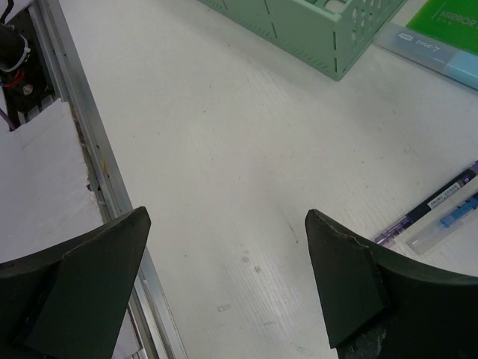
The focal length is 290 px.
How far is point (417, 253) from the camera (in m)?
0.25
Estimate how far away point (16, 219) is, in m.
0.42
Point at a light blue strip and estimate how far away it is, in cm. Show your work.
Pixel: (418, 46)
Endpoints: (425, 66), (436, 41)
Apparent size = √((436 − 425)² + (66 − 41)²) = 27 px
Physical size ≈ 2.4 cm
Distance from the camera = focal length × physical size / apparent size = 290 × 2.4 / 27 = 25.8 cm
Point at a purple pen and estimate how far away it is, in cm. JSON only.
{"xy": [429, 209], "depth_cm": 24.7}
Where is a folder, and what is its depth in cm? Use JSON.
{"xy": [448, 18], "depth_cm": 27.1}
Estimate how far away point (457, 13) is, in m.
0.27
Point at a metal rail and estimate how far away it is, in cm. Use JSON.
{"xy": [98, 157], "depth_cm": 39.7}
